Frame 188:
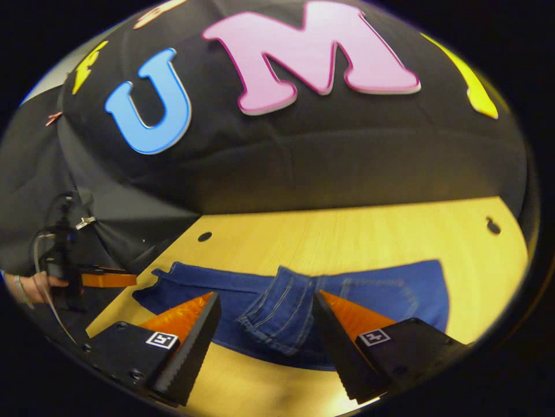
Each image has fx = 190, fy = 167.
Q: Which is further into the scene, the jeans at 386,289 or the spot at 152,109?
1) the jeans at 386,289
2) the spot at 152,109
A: 2) the spot at 152,109
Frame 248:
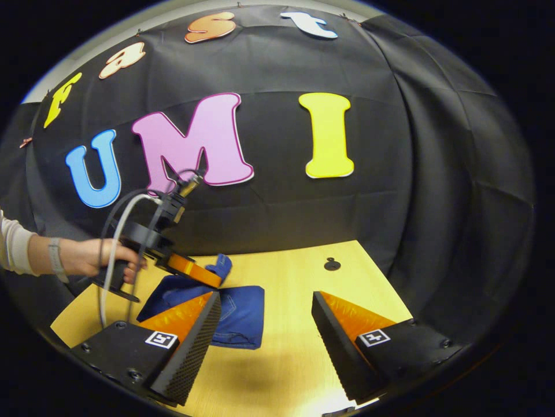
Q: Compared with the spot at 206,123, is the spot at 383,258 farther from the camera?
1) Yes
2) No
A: 1) Yes
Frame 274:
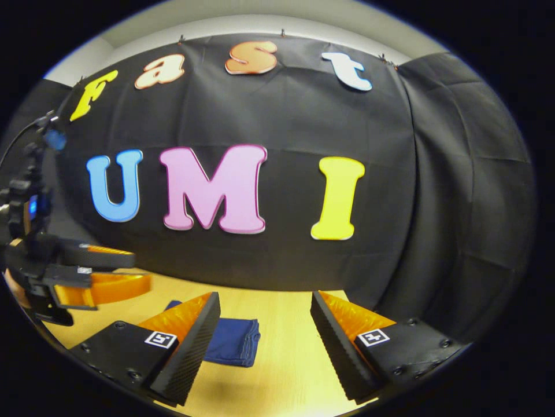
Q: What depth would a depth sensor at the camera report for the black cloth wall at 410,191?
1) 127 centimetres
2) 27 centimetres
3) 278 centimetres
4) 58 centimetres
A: 4) 58 centimetres
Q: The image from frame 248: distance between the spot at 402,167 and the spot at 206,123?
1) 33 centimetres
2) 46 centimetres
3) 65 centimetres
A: 3) 65 centimetres
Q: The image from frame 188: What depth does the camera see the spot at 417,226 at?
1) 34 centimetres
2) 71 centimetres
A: 1) 34 centimetres
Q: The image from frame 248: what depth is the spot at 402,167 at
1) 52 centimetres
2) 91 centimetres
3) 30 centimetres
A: 1) 52 centimetres
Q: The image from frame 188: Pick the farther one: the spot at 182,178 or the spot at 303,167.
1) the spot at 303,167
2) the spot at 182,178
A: 2) the spot at 182,178
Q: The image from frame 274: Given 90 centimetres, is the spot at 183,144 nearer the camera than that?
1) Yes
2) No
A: 1) Yes
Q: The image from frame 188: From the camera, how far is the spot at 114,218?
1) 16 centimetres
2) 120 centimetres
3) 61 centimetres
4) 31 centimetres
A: 3) 61 centimetres
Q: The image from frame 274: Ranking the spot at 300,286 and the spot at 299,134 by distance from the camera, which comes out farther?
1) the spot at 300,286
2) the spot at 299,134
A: 1) the spot at 300,286
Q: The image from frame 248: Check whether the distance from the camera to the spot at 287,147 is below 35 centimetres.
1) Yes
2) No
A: 2) No
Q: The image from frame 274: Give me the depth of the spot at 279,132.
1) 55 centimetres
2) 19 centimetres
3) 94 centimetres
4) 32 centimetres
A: 1) 55 centimetres
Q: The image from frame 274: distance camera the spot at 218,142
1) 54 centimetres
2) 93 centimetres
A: 1) 54 centimetres
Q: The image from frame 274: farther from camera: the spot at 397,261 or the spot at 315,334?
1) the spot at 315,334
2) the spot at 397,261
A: 2) the spot at 397,261
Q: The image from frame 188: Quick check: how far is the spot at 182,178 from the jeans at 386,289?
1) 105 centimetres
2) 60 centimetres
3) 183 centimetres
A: 2) 60 centimetres
